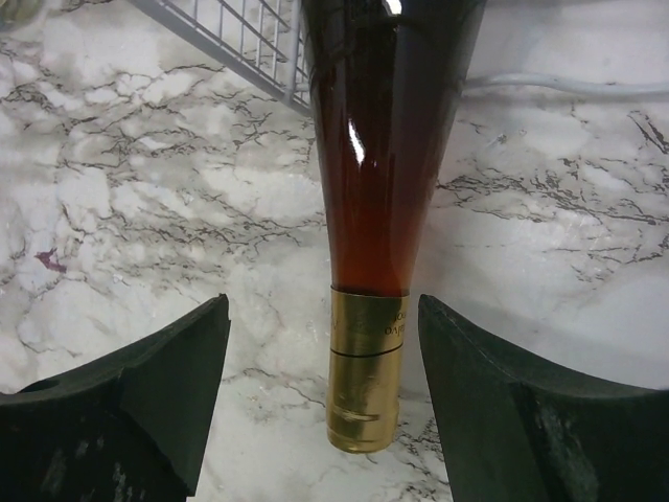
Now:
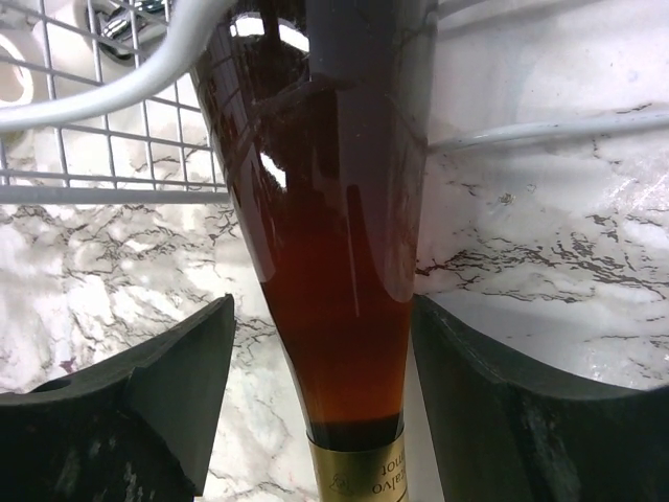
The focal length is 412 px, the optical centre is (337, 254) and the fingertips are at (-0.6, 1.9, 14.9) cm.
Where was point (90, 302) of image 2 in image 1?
[85, 194]
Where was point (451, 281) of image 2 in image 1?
[449, 199]
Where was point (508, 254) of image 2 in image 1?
[497, 181]
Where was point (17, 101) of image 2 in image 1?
out of view
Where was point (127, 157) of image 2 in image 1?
[156, 58]
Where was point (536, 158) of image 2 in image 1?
[529, 110]
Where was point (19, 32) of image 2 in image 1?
out of view
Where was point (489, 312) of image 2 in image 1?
[475, 225]
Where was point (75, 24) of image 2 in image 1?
out of view
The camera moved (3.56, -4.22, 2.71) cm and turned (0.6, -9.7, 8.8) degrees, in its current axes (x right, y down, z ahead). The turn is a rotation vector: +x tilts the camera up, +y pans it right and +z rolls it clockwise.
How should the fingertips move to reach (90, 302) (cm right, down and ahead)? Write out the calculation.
Same point in image 1: (85, 194)
Lens distortion: small
Corrected for the turn = (85, 194) rotated by (-0.6, 9.7, -8.8) degrees = (167, 234)
Shift in x = 167 - 90 = 77 px
Pixels from centre = 167 - 337 = -170 px
Depth = (focal length × move right - pixels from centre × move ahead) / shift = (412 × 3.56 - (-170) × 2.71) / 77 = (1466.72 - (-460.7)) / 77 = 1927.42 / 77 = 25.0 cm
Right of the camera ≈ -15.2 cm
Down from the camera ≈ 3.0 cm
Offset = (right, down, depth) - fingertips = (-15.2, 3.0, 25.0) - (-0.6, 1.9, 14.9) = (-14.6, 1.1, 10.1) cm
Is that point where the fingertips would close? no
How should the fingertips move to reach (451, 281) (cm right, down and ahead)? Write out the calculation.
Same point in image 1: (449, 199)
Lens distortion: small
Corrected for the turn = (449, 199) rotated by (-0.6, 9.7, -8.8) degrees = (517, 177)
Shift in y = 177 - 281 = -104 px
Pixels from centre = 177 - 254 = -77 px
Depth = (focal length × move down - pixels from centre × move ahead) / shift = (412 × (-4.22) - (-77) × 2.71) / (-104) = (-1738.64 - (-208.67)) / (-104) = -1529.97 / (-104) = 14.7 cm
Right of the camera = (x - centre x) × depth / focal length = (451 - 337) × 14.7 / 412 = 4.1 cm
Down from the camera = (y - centre y) × depth / focal length = (281 - 254) × 14.7 / 412 = 1.0 cm
Offset = (right, down, depth) - fingertips = (4.1, 1.0, 14.7) - (-0.6, 1.9, 14.9) = (4.7, -0.9, -0.2) cm
Is that point where the fingertips would close? maybe
